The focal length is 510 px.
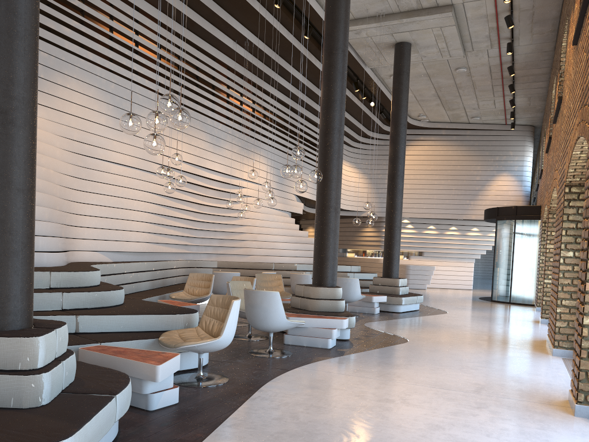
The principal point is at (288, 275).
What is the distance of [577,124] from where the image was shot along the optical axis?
5.39m

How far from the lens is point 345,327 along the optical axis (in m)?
6.55

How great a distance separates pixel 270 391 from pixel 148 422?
46.9 inches

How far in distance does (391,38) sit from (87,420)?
36.4 feet

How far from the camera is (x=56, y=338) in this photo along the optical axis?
2.85 metres

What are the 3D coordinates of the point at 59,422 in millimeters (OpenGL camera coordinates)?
(-1083, -691, -2397)

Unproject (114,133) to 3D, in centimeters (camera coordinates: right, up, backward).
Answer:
(-281, 230, -820)

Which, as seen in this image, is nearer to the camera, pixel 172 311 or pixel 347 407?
pixel 347 407

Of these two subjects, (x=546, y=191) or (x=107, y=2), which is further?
(x=546, y=191)

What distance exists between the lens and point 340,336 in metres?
7.09

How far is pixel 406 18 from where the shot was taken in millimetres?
10241

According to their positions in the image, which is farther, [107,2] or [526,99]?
[526,99]

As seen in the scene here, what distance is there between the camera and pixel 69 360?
2.98m

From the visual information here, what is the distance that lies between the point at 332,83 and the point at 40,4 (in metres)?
4.12

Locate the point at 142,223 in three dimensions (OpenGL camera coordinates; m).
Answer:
(-2.59, 0.93, -8.99)

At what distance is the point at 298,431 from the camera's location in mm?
3409

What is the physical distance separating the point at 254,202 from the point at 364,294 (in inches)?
136

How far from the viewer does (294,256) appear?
13255 millimetres

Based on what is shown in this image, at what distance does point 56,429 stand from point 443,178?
18463 millimetres

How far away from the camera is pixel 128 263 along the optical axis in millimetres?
8424

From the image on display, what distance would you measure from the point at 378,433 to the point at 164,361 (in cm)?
161

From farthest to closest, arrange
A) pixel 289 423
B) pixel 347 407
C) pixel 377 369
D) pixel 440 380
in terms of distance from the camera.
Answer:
1. pixel 377 369
2. pixel 440 380
3. pixel 347 407
4. pixel 289 423

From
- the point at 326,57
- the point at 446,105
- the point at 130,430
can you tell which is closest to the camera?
the point at 130,430
